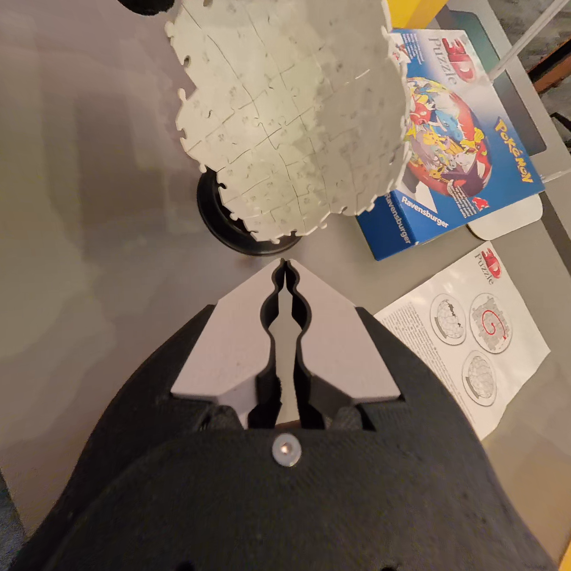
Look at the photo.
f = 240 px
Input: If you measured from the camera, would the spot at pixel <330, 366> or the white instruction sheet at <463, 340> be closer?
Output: The spot at pixel <330, 366>
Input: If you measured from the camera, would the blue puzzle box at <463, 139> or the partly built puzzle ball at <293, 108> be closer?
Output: The partly built puzzle ball
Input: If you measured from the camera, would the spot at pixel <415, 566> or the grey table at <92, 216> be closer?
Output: The spot at pixel <415, 566>
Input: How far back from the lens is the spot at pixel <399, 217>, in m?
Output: ~0.186 m
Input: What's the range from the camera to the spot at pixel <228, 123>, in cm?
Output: ~15.8 cm
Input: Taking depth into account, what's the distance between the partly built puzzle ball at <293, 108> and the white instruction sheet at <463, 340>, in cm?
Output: ~25.7 cm
